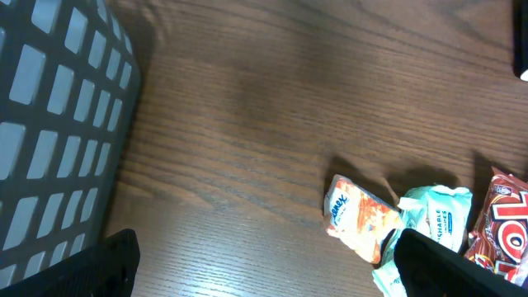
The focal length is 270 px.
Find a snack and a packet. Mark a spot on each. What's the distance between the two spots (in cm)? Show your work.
Snack: pixel (361, 219), depth ≈ 22.0 cm
Packet: pixel (435, 205), depth ≈ 22.3 cm
Offset across the image ≈ 6.4 cm
Depth offset = 22.3 - 22.0 = 0.3 cm
Distance = sqrt(offset across the image^2 + depth offset^2) = sqrt(6.4^2 + 0.3^2) = 6.4 cm
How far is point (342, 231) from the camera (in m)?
0.219
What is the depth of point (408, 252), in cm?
8.6
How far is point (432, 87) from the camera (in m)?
0.275
